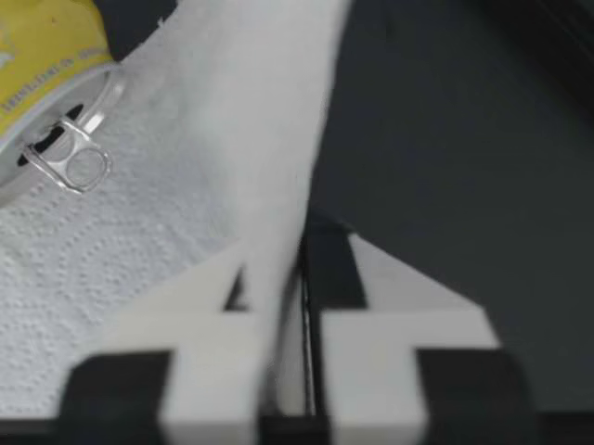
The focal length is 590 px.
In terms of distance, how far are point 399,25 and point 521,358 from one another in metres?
0.128

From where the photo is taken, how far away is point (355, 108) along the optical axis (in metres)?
0.207

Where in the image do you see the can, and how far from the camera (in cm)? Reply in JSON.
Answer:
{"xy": [42, 42], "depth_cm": 12.8}

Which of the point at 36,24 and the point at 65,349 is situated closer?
the point at 36,24

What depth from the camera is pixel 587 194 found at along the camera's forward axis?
0.225 metres

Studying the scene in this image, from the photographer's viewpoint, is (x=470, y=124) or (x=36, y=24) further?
(x=470, y=124)

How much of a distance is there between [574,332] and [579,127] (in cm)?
7.8

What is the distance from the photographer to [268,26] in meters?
0.196

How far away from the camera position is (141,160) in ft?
0.605

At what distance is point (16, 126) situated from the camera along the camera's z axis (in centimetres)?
12.6

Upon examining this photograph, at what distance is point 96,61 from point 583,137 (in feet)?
0.592

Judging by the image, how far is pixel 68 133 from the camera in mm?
165

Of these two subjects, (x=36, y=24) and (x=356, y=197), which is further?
(x=356, y=197)

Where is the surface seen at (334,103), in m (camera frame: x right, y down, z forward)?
(0.014, -0.044, 0.205)

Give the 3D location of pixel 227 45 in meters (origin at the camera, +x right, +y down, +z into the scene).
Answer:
(-0.022, -0.061, 0.193)

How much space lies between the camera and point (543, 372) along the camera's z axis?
21.2 centimetres

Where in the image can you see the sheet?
[177, 223]

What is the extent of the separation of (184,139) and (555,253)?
14.1 centimetres

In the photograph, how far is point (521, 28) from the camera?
0.225 metres
